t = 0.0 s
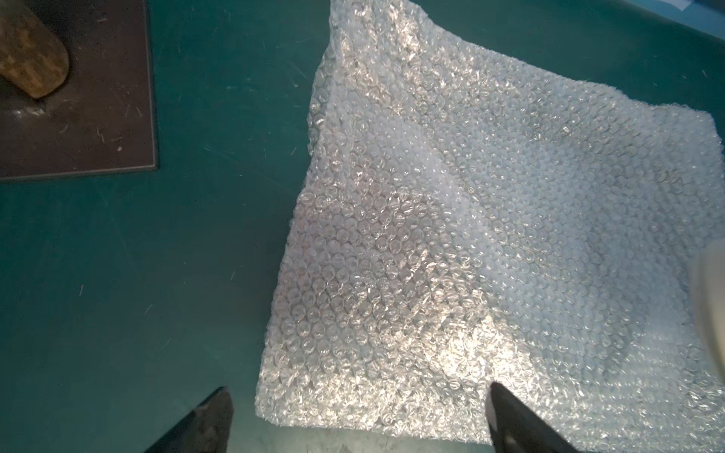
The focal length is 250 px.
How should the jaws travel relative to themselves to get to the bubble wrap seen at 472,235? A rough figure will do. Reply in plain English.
To get to the bubble wrap seen at 472,235: 8 cm to the right, 0 cm up and 10 cm forward.
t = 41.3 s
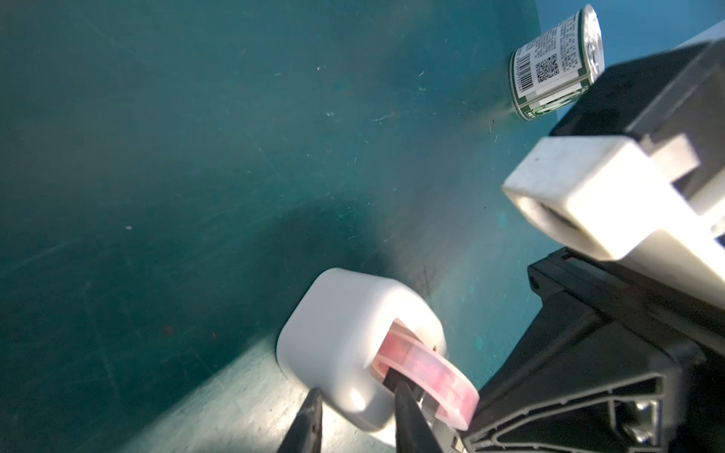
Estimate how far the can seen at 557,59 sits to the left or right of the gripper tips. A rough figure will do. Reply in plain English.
My estimate is 18 cm to the right.
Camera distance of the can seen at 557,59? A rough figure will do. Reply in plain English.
About 23 cm.
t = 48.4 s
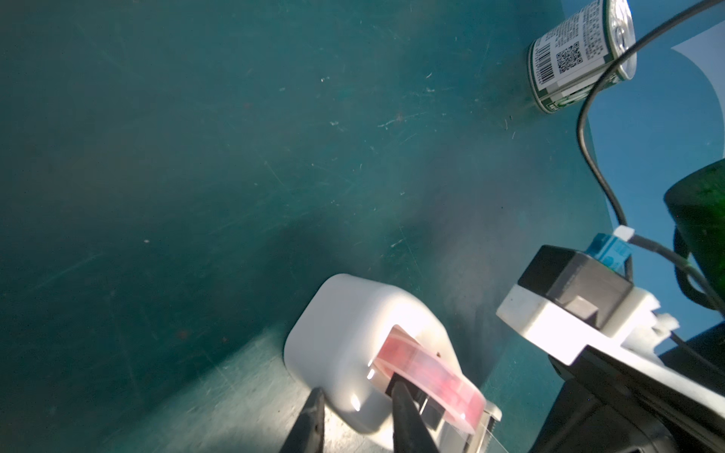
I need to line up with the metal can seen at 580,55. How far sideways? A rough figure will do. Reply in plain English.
It comes to 19 cm to the right.
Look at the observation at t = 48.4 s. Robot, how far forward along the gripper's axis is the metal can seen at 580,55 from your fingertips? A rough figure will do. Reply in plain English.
About 20 cm.
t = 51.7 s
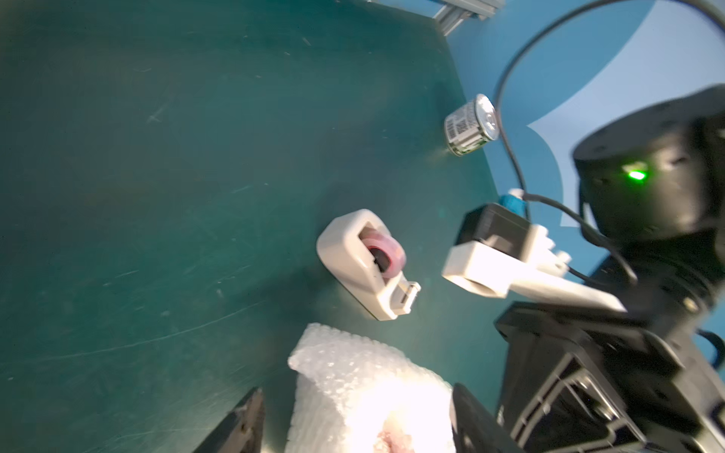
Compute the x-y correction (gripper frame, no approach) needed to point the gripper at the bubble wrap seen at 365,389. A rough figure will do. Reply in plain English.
Slide 0 cm to the right and 7 cm down.
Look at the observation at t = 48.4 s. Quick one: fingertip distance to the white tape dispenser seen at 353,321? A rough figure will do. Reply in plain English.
The white tape dispenser seen at 353,321 is 2 cm away.
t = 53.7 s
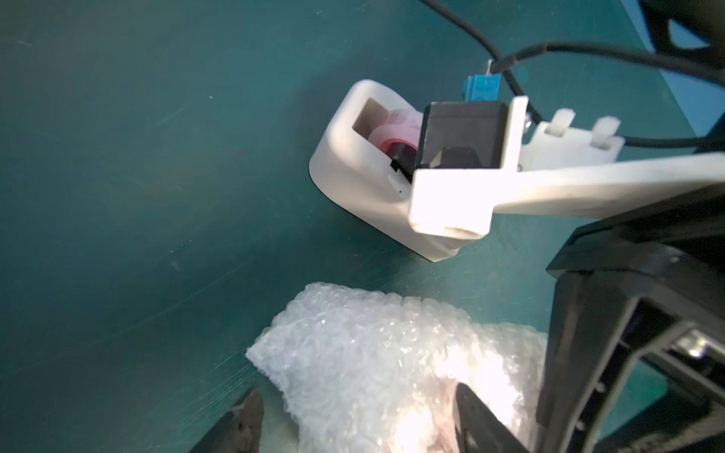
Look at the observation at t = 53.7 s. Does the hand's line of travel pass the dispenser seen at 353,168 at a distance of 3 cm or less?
No.
